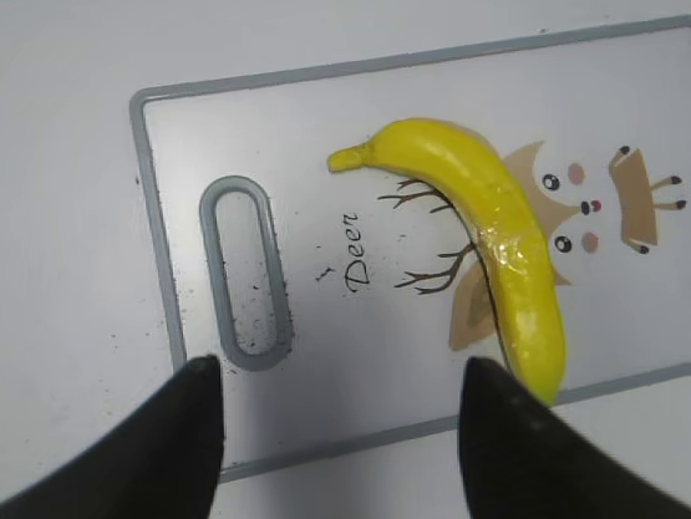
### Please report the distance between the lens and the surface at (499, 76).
Depth: 35.9 cm.

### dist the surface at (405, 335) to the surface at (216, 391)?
They're about 25.1 cm apart.

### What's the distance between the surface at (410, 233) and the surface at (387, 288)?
That's roughly 3.4 cm.

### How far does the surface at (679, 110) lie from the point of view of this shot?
I'd say 37.2 cm.

